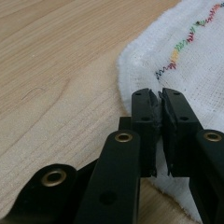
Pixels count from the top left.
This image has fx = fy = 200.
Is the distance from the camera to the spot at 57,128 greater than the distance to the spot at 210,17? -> No.
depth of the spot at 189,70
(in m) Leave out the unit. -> 0.125
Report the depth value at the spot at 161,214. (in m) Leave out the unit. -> 0.090
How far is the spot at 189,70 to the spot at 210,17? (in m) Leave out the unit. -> 0.057
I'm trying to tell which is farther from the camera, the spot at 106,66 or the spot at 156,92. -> spot at 106,66
